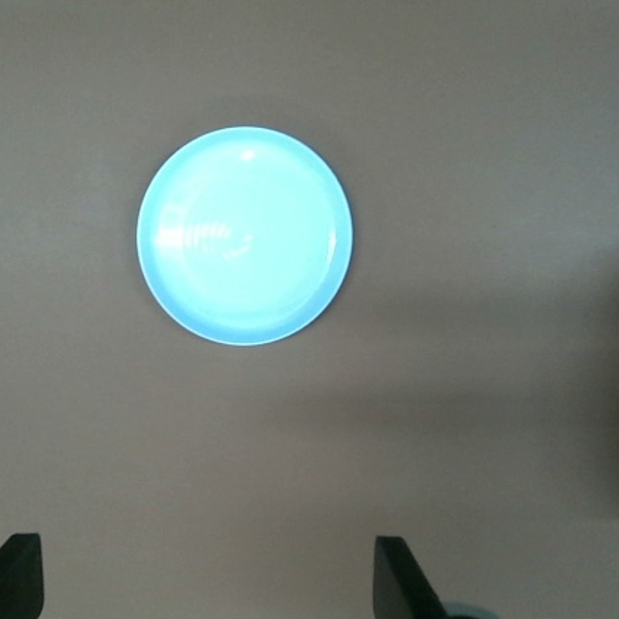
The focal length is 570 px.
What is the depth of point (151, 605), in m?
0.565
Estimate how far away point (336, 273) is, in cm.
49.1
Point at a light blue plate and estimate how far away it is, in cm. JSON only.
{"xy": [246, 217], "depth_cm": 49.4}
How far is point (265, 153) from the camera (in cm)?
48.0
